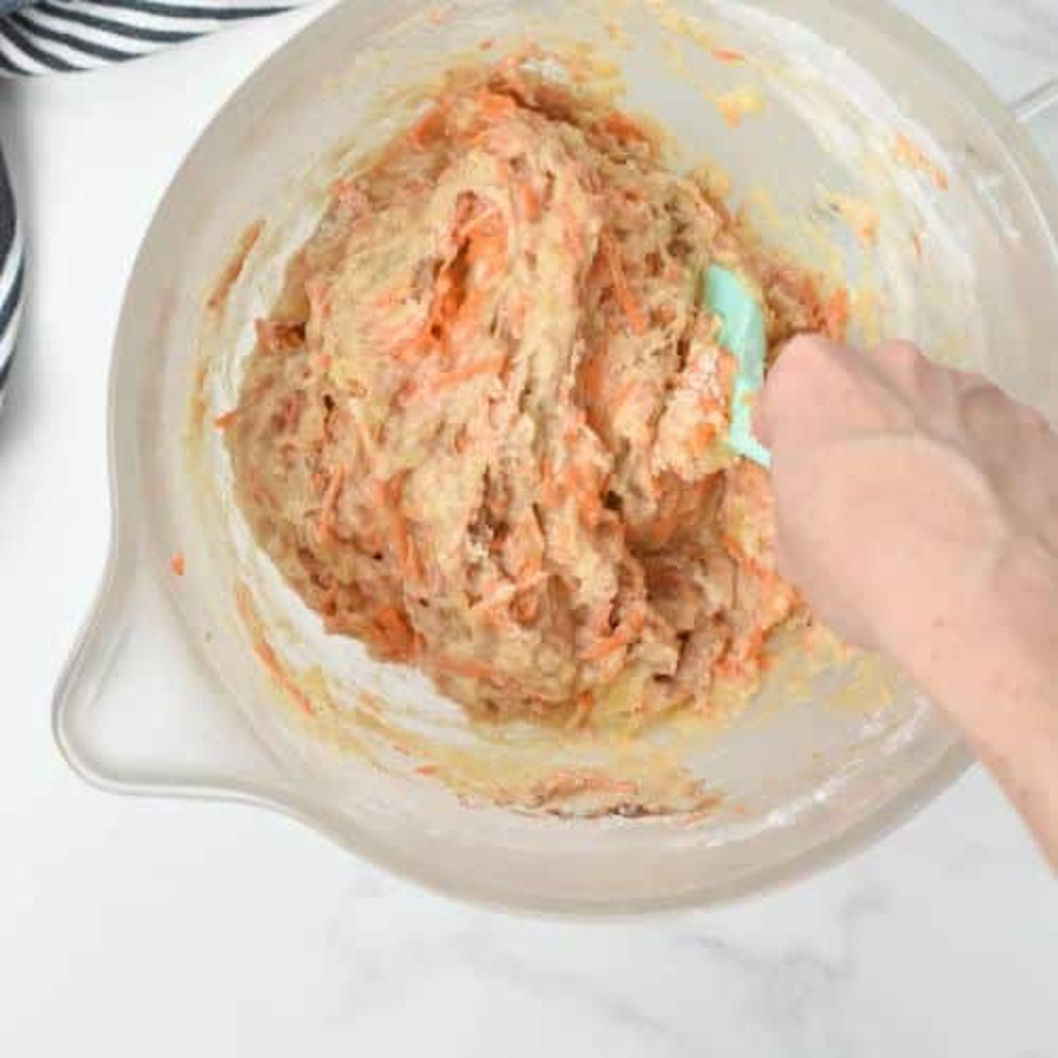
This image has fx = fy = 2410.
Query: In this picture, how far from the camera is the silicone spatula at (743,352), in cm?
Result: Around 67.8 centimetres
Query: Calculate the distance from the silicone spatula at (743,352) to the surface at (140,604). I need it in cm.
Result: Around 18.3 centimetres
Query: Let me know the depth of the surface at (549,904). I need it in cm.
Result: Around 64.8 centimetres
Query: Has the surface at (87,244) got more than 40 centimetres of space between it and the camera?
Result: Yep
